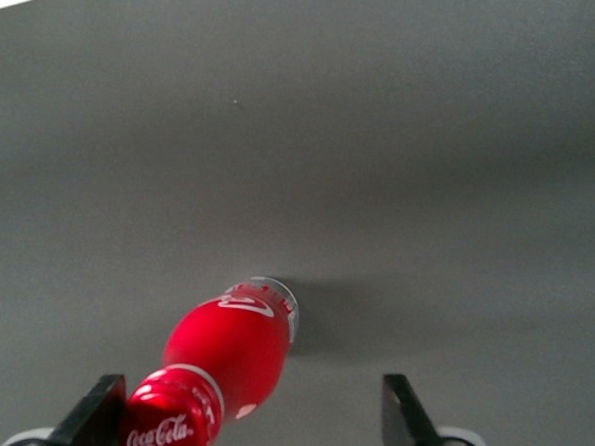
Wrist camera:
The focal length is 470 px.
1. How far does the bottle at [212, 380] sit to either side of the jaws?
1.1 cm to the left.
